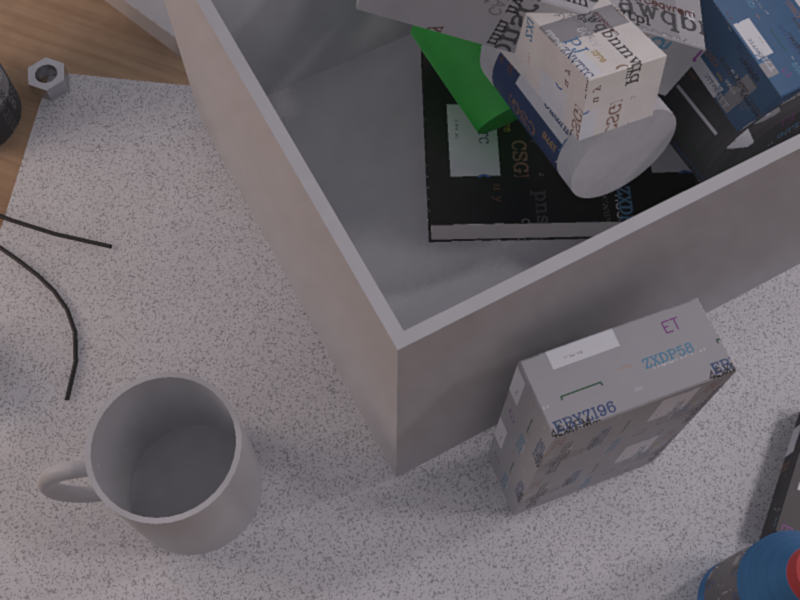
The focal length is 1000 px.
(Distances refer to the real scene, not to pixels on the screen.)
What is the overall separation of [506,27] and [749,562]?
0.990ft

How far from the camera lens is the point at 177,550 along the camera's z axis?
0.59 metres

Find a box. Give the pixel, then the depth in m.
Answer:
(605, 404), 0.461 m

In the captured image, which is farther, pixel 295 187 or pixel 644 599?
pixel 644 599

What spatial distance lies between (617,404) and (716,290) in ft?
0.64

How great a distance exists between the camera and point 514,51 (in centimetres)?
52.9

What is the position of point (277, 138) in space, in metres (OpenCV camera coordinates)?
(-0.056, -0.074, 0.460)

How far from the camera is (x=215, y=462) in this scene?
0.62 meters

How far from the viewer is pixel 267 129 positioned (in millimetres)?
470

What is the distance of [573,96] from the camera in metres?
0.49

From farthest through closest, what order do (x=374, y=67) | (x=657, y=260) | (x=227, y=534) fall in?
(x=374, y=67)
(x=227, y=534)
(x=657, y=260)

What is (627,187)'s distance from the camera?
672 millimetres

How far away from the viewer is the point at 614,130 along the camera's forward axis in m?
0.54

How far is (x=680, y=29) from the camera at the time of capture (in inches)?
20.47

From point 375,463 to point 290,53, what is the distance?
0.963 feet

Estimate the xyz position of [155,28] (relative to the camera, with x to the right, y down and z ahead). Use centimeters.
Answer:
(-18.1, -20.1, 73.9)

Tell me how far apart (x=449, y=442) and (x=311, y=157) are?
0.762 feet

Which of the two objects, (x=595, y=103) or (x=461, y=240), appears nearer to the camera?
(x=595, y=103)
